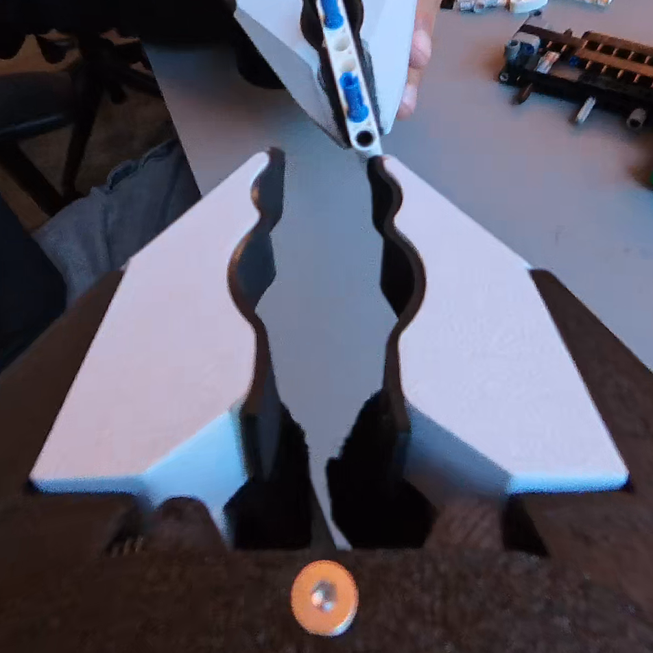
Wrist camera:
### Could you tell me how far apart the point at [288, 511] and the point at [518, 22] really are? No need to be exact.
roughly 30 cm

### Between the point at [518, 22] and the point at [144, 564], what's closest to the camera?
the point at [144, 564]

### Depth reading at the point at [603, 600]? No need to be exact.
roughly 5 cm

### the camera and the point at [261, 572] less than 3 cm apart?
no

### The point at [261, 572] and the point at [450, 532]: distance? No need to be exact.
roughly 2 cm

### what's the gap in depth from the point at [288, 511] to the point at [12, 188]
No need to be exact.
roughly 110 cm

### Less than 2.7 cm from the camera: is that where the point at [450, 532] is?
no

